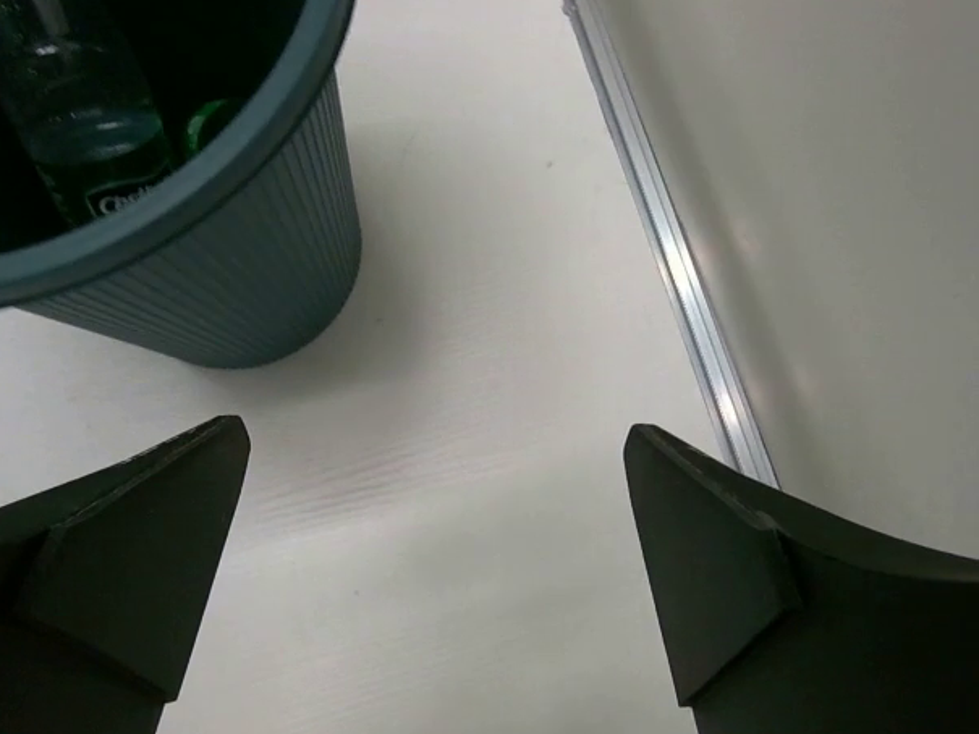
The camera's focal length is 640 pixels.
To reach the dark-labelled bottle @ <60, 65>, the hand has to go left.
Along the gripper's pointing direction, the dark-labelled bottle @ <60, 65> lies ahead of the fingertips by twenty-one centimetres.
